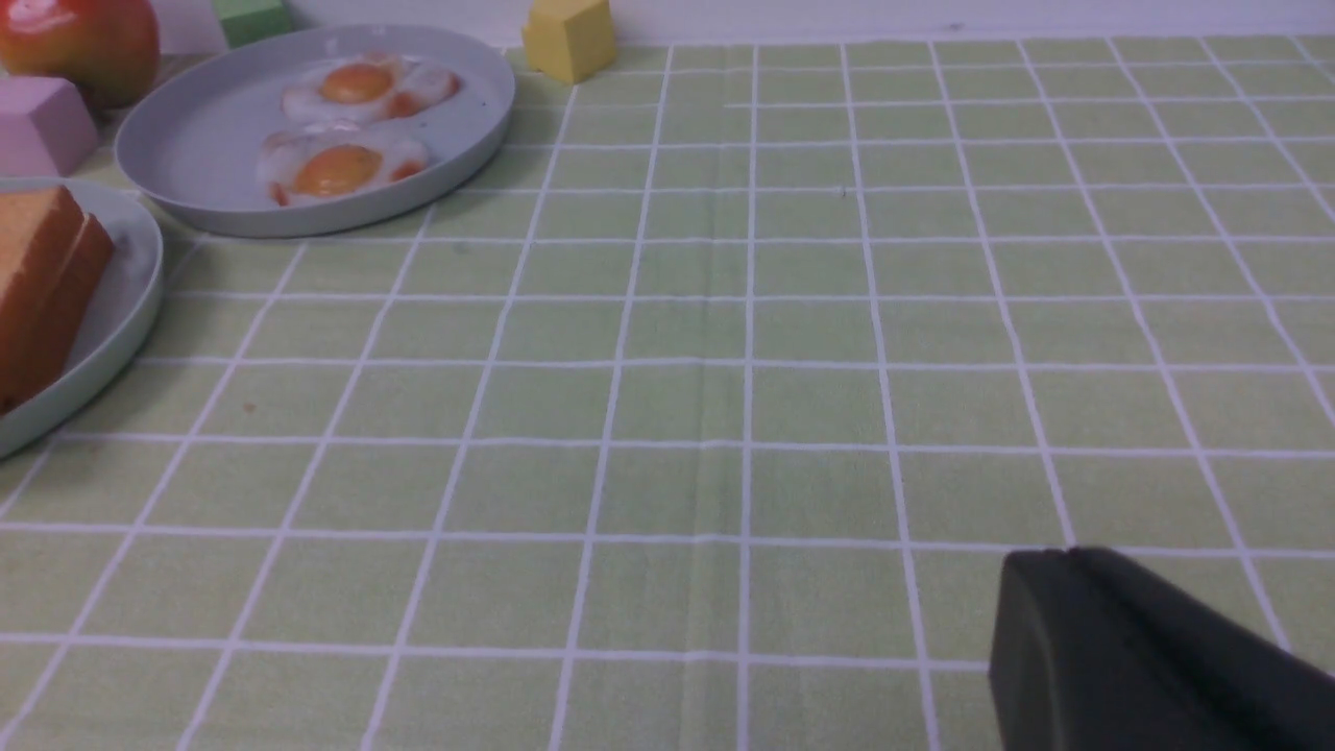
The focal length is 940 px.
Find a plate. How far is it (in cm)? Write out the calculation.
Pixel: (196, 128)
Opposite edges: (128, 176), (514, 84)
Apparent size = sqrt((514 - 128)^2 + (176 - 84)^2) = 397 px
Physical size: about 18.2 cm
Distance = focal length * physical size / apparent size = 940 * 18.2 / 397 = 43.1 cm
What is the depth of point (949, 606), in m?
0.265
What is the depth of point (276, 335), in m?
0.364
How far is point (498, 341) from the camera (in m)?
0.356
